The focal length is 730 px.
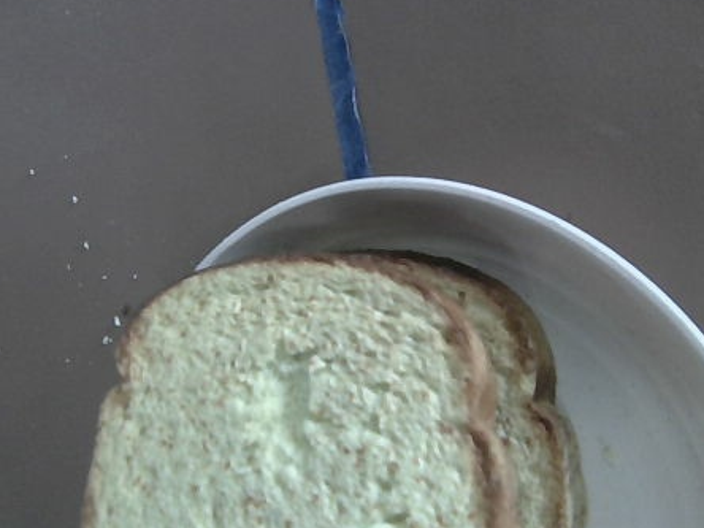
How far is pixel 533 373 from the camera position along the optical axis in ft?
0.621

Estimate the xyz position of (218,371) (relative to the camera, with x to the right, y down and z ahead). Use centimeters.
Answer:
(-3.5, 2.8, 19.5)

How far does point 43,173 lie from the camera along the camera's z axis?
31.0 cm

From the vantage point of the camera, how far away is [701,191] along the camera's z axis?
0.608 ft

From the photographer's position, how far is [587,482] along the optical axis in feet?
0.661

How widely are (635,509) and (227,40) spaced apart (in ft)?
0.647

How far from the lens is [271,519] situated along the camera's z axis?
18.2cm

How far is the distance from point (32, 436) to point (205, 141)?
15.4cm

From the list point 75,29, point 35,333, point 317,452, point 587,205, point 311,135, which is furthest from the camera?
point 35,333

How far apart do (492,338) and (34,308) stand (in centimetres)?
21.3

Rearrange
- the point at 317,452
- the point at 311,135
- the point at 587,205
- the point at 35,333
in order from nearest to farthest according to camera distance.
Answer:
1. the point at 317,452
2. the point at 587,205
3. the point at 311,135
4. the point at 35,333

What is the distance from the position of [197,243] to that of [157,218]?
0.022 metres

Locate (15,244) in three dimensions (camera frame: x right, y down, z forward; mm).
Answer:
(-145, -8, 321)

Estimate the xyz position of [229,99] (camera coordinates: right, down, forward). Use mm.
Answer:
(-43, -58, 258)

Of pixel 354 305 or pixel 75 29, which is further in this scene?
pixel 75 29

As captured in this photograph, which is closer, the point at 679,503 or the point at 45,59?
the point at 679,503

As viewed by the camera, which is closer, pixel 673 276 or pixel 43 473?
pixel 673 276

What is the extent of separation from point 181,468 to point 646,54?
0.541 ft

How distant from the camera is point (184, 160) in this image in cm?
27.0

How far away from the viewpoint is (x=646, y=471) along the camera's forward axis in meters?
0.194

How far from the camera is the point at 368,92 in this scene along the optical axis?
0.753ft

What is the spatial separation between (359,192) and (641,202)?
83 mm

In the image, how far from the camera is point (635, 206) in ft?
0.635
